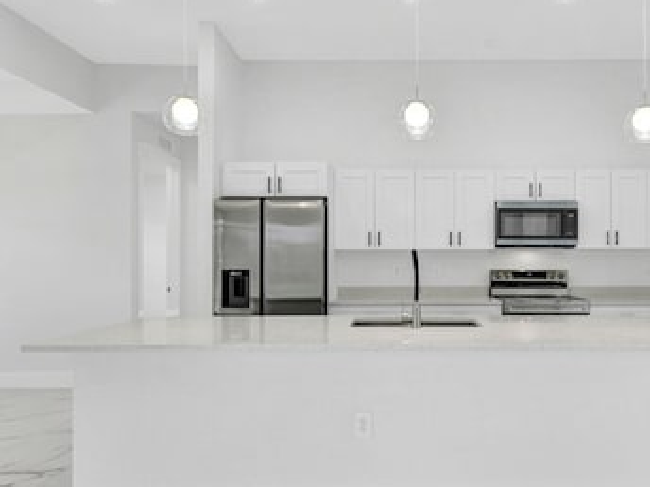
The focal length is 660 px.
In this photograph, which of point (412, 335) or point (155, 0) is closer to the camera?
point (412, 335)

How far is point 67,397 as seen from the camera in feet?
19.5

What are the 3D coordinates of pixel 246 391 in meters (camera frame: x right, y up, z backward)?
(-0.34, -0.67, -3.03)

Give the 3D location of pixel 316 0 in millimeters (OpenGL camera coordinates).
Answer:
(-43, 1684, -4679)

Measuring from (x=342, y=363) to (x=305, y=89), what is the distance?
144 inches

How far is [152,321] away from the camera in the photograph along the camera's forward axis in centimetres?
358

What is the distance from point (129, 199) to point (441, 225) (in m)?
2.88

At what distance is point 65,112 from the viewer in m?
6.32

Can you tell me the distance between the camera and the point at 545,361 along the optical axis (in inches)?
113

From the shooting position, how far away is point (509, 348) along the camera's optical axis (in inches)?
101

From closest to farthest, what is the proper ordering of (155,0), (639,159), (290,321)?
1. (290,321)
2. (155,0)
3. (639,159)

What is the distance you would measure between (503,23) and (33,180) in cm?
441

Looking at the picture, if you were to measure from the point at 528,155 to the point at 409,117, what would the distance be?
3.01m

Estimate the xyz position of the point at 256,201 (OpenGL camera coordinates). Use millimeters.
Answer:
(-512, 325, -5218)

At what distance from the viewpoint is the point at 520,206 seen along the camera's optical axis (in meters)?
5.43

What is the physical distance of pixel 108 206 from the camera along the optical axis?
251 inches

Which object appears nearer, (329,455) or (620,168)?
(329,455)

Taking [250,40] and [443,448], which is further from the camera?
[250,40]

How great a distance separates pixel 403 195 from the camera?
5622 millimetres

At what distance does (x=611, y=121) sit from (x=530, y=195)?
43.6 inches

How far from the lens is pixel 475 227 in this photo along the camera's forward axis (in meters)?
5.58

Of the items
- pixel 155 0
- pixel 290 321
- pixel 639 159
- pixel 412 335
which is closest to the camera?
pixel 412 335

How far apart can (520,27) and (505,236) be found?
168 centimetres
